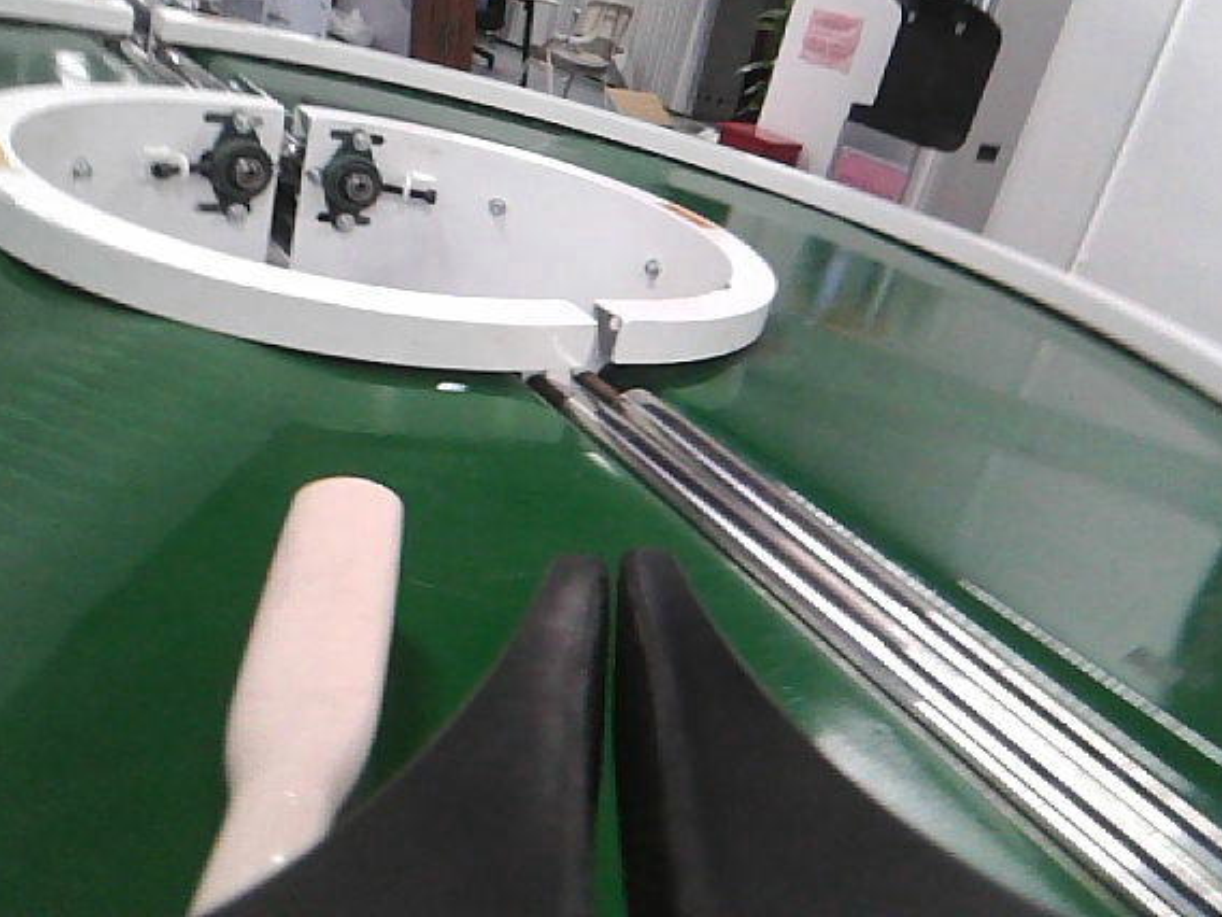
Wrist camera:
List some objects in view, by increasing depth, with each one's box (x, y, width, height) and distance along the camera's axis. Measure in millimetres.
- beige rounded bar: [191, 478, 211, 437], 273 mm
- black valve: [189, 114, 86, 101], 1012 mm
- black valve: [318, 129, 67, 99], 1096 mm

